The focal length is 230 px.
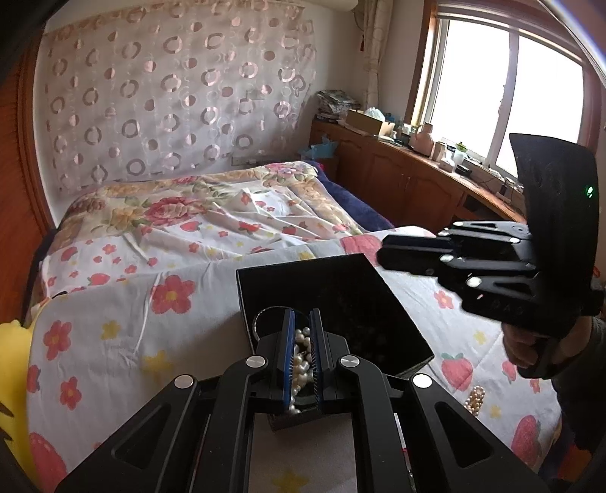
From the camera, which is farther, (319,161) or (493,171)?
(319,161)

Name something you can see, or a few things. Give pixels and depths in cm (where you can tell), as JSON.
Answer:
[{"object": "pearls", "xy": [301, 360]}, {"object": "floral bedspread", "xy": [152, 303], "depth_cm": 20.9}, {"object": "black open box", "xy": [341, 296], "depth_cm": 23.5}, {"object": "wooden cabinet", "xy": [398, 171], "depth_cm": 135.4}]

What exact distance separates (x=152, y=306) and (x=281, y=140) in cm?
198.6

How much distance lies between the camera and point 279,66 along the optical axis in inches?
55.45

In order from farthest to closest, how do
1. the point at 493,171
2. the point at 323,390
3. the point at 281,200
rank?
the point at 493,171 > the point at 281,200 > the point at 323,390

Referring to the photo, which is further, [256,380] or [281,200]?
[281,200]

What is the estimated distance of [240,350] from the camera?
7.57 inches

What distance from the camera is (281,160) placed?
197.5cm

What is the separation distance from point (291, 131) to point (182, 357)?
2.072 meters

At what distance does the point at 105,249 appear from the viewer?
0.576 meters

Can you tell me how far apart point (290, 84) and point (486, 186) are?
169.4 cm

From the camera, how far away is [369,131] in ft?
4.887

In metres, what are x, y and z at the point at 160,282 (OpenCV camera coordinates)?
(-0.163, 0.028, 0.232)

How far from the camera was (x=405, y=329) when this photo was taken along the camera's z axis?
17.5 cm

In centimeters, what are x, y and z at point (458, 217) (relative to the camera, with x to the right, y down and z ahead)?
(88.0, -23.1, 108.7)

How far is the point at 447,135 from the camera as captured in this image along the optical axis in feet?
4.629

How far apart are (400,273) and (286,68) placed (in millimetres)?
1954

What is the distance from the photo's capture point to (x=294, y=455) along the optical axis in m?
0.128
